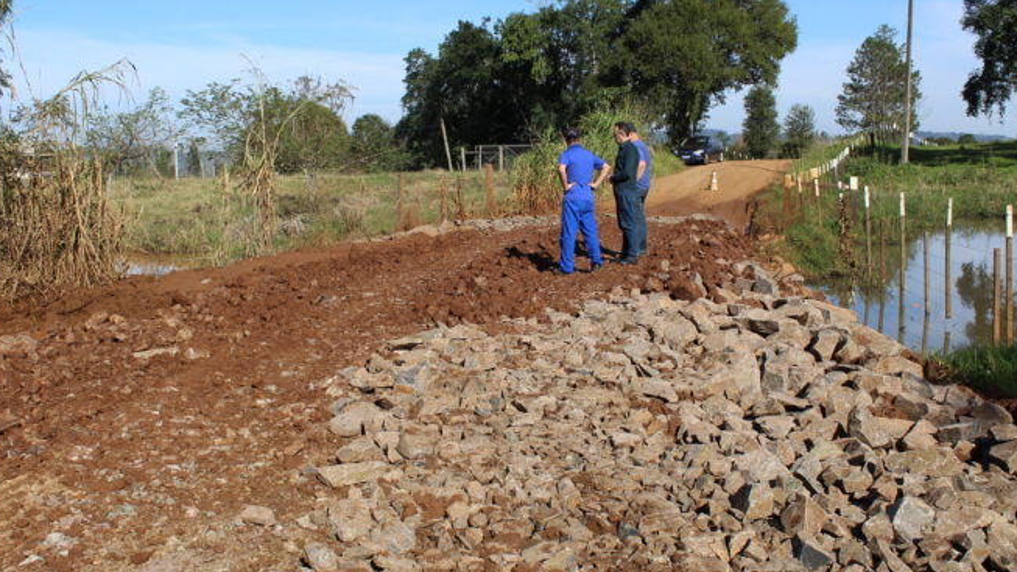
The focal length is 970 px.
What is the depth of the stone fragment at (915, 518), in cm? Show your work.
Edge pixels: (911, 495), (911, 541)
Real size ≈ 23.1 cm
Size in pixels = 541 - 495 = 46 px
Depth = focal length × real size / size in pixels = 970 × 23.1 / 46 = 487.1 cm
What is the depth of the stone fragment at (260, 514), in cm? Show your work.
Edge pixels: (240, 512), (276, 520)
Real size ≈ 18.8 cm
Size in pixels = √((276 - 240)² + (520 - 512)²) = 37 px
Depth = focal length × real size / size in pixels = 970 × 18.8 / 37 = 492.9 cm
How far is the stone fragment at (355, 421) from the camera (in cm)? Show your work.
Edge pixels: (330, 418), (380, 418)
Real size ≈ 32.3 cm
Size in pixels = 380 - 330 = 50 px
Depth = focal length × real size / size in pixels = 970 × 32.3 / 50 = 626.6 cm
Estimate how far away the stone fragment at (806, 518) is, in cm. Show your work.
Edge pixels: (779, 516), (827, 516)
Real size ≈ 24.8 cm
Size in pixels = 827 - 779 = 48 px
Depth = focal length × real size / size in pixels = 970 × 24.8 / 48 = 501.2 cm
